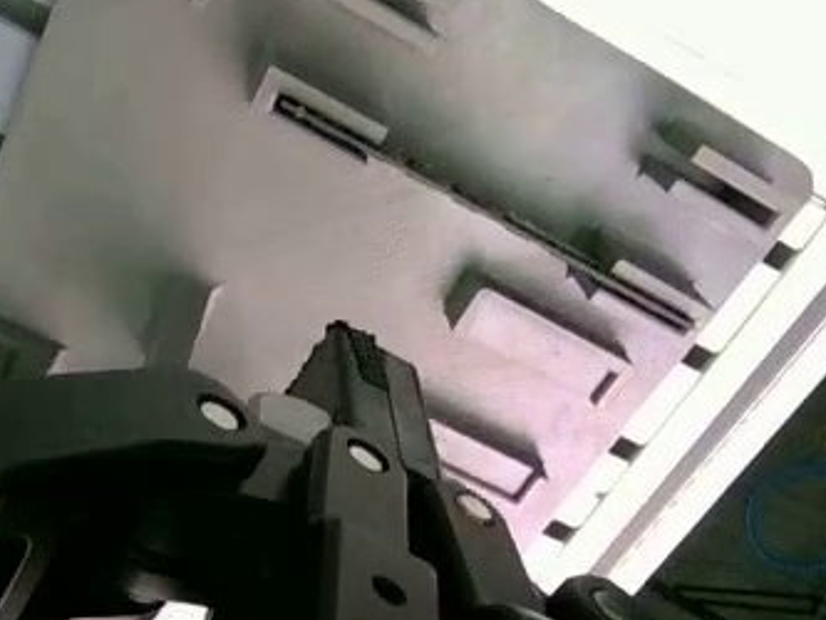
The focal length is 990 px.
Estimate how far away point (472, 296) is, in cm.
29.4
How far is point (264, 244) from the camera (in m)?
0.301
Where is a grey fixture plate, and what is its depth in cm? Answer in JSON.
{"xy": [296, 117], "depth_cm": 25.9}
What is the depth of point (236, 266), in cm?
30.5
